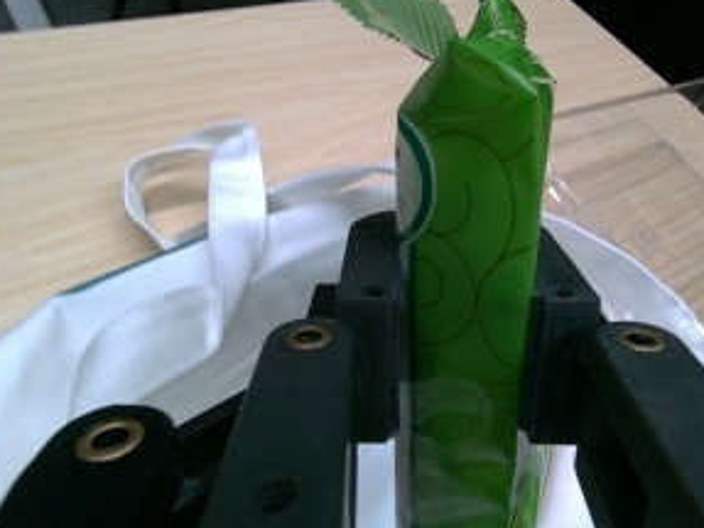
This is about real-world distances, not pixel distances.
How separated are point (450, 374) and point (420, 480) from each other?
0.02m

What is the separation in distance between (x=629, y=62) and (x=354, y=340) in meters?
0.60

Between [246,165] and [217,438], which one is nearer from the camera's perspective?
[217,438]

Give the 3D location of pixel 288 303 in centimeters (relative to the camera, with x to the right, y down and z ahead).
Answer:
(-2.4, 1.5, 21.2)

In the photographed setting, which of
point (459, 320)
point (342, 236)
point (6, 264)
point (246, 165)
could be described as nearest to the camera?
point (459, 320)

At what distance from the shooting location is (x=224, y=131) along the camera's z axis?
299mm

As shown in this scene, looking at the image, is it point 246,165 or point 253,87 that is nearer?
point 246,165

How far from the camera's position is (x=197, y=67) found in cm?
39.6

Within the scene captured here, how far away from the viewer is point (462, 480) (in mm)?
93

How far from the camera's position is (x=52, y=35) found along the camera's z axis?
385 millimetres

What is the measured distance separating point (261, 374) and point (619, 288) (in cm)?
21.9

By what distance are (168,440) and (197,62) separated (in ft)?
1.27

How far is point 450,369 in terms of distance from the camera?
0.09 metres

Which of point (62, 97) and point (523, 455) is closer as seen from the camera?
point (523, 455)

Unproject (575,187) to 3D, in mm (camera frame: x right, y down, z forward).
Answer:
(179, -61, 411)

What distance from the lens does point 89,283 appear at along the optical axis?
200mm

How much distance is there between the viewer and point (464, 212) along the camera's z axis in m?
0.08

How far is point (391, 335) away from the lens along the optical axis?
0.08m

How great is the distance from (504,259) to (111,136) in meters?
0.33

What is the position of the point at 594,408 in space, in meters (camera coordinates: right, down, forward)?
(0.035, 0.021, 0.074)

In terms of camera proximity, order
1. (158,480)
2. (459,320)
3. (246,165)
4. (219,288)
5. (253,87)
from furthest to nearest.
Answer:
(253,87), (246,165), (219,288), (459,320), (158,480)

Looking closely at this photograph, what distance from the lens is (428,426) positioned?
0.299 ft

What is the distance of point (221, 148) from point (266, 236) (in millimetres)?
76
